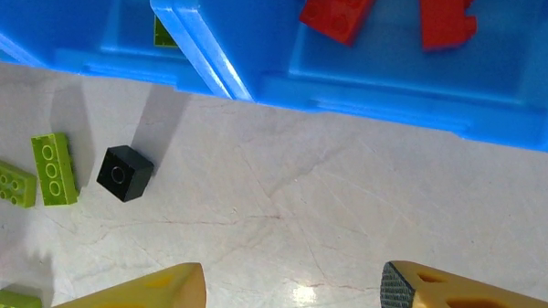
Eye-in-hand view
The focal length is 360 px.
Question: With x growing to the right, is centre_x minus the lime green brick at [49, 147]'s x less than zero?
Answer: No

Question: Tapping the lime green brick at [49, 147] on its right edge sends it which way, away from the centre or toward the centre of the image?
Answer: Away from the centre

